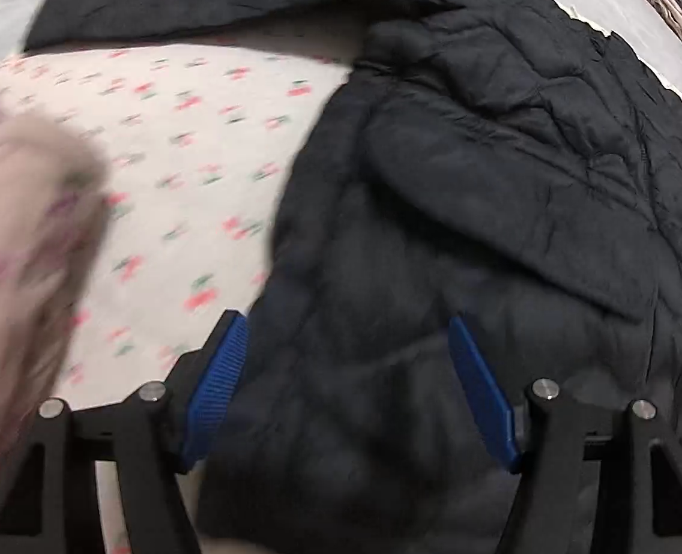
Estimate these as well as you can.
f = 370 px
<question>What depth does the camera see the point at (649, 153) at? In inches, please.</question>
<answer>10.0 inches</answer>
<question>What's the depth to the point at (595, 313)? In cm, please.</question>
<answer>18.0 centimetres</answer>
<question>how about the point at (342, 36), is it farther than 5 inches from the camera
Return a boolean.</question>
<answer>true</answer>
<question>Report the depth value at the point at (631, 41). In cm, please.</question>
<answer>44.2 centimetres</answer>
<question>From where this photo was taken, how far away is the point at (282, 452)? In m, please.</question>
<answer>0.149 metres</answer>
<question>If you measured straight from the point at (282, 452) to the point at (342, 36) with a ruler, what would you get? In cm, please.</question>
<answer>29.9 centimetres</answer>
